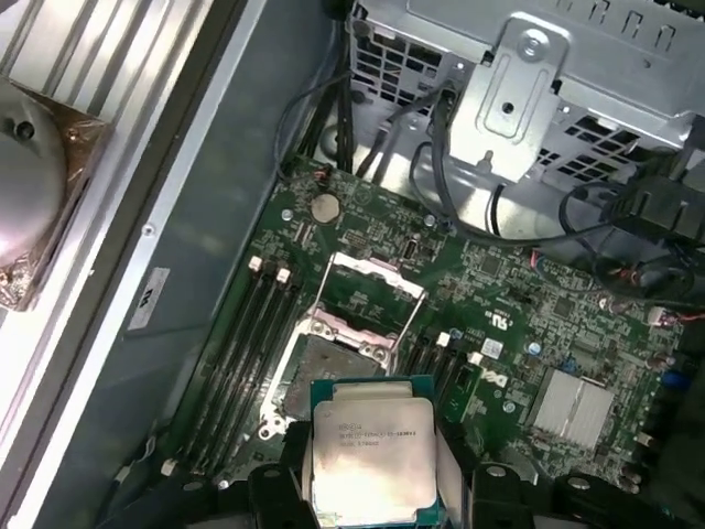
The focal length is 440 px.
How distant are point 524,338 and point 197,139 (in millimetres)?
248

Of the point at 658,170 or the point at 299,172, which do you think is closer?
the point at 658,170

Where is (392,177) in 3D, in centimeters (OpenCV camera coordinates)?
(3.2, -6.8, 32.5)

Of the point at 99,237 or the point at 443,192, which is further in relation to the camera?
the point at 99,237

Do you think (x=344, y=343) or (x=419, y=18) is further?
(x=344, y=343)

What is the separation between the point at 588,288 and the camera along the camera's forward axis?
0.306 metres

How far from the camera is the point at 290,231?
1.017 ft

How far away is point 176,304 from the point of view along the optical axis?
0.230 meters

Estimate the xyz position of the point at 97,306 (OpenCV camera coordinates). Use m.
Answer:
(-0.093, 0.014, 0.159)

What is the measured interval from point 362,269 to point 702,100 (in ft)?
0.667

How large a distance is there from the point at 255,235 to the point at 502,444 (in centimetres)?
22.6

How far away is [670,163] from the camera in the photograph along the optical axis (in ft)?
0.777

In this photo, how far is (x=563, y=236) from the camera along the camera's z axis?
0.291 metres

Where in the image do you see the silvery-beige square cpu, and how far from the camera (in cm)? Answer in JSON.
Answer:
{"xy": [372, 459], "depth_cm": 15.3}

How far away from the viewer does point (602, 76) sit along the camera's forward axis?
231 millimetres

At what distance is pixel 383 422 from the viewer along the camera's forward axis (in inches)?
6.11

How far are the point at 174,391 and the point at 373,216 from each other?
183 millimetres

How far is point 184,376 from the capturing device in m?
0.300
